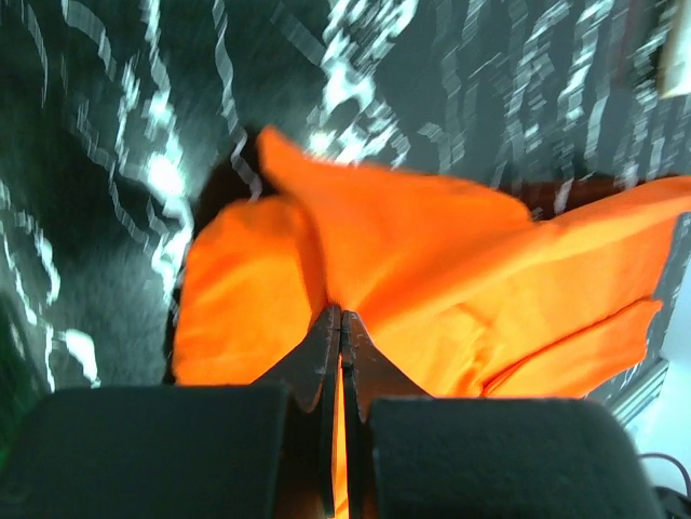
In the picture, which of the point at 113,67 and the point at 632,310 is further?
the point at 632,310

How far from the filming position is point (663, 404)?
789 millimetres

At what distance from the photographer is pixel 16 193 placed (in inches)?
5.98

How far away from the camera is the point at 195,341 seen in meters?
0.208

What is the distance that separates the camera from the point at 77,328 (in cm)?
17.8

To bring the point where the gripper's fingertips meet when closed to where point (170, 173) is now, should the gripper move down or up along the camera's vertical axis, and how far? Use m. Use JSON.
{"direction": "up", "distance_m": 0.058}

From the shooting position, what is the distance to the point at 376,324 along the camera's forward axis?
230mm

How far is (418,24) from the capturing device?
0.744 feet

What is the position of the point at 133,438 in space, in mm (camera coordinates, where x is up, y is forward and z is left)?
(-13, 31, 16)

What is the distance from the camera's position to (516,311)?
14.97 inches

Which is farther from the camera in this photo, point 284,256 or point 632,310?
point 632,310

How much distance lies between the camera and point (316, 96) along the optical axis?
20.7 centimetres

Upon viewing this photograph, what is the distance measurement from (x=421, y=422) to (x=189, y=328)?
19.2 cm

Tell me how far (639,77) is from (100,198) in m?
0.445

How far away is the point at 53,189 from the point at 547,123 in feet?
1.056

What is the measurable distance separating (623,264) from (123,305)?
516 mm

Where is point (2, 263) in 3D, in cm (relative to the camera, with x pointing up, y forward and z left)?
(0.0, 15.6, 12.9)

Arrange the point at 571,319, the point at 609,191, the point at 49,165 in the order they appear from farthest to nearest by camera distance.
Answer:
1. the point at 571,319
2. the point at 609,191
3. the point at 49,165

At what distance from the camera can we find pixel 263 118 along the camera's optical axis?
0.195 metres

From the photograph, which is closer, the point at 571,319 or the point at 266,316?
the point at 266,316

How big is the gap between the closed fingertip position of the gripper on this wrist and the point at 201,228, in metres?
0.088

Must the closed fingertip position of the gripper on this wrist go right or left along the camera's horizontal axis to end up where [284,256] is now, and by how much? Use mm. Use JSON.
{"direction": "left", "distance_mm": 29}

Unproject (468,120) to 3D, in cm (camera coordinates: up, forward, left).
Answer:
(9.2, 27.1, -7.8)

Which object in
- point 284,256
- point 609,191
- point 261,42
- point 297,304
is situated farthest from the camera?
point 609,191

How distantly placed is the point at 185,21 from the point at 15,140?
77 millimetres

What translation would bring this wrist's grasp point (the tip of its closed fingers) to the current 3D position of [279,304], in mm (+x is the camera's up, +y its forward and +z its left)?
(-3, 77, 35)
